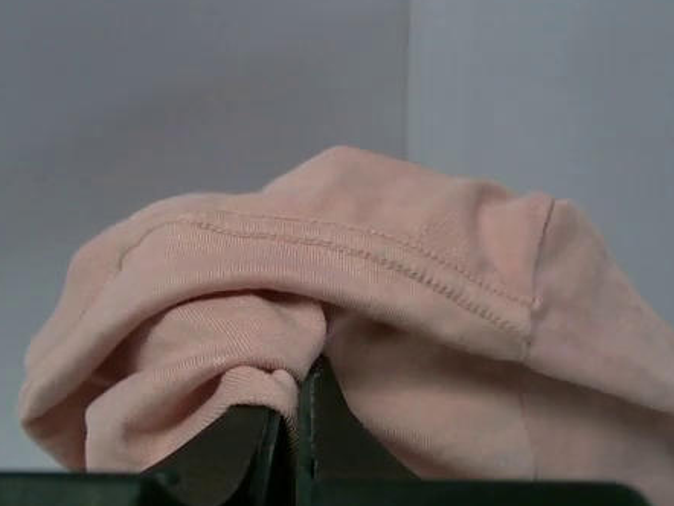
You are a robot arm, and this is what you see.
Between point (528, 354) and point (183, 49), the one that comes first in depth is point (528, 354).
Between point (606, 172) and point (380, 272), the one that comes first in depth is point (380, 272).
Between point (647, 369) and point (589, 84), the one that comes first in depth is point (647, 369).
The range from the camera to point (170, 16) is 321 mm.
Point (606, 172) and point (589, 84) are 45 mm apart.
